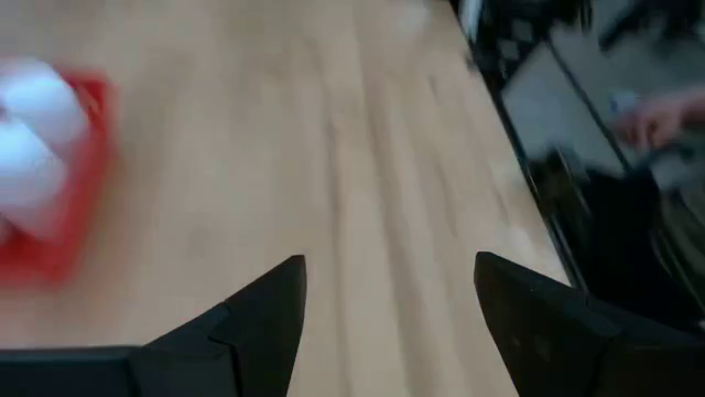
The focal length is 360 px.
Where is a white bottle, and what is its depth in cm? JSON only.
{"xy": [33, 170], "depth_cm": 19.6}
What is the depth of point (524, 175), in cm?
40.7
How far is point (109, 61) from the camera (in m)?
0.342
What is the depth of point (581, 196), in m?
0.361
